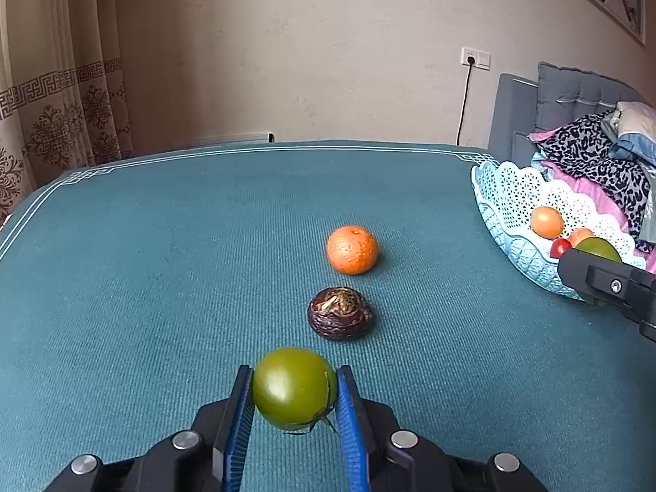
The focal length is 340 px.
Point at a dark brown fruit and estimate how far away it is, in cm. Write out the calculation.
Location: (340, 314)
Opposite edges: (307, 313), (372, 313)
Span in the image = 372 - 307 = 65 px
Actual span ≈ 4.2 cm
Depth = focal length * actual span / span in the image = 340 * 4.2 / 65 = 22.0 cm
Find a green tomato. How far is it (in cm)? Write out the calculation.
Location: (294, 384)
Opposite edges: (286, 430), (301, 348)
Span in the image = sqrt((301 - 286)^2 + (430 - 348)^2) = 83 px
Actual span ≈ 2.8 cm
Depth = focal length * actual span / span in the image = 340 * 2.8 / 83 = 11.5 cm
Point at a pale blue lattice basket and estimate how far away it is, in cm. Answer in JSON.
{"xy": [510, 191], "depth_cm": 33.2}
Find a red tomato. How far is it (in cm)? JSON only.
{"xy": [555, 244], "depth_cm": 26.4}
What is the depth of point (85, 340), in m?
0.213
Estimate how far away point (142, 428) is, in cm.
17.1
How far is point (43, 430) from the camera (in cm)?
15.9
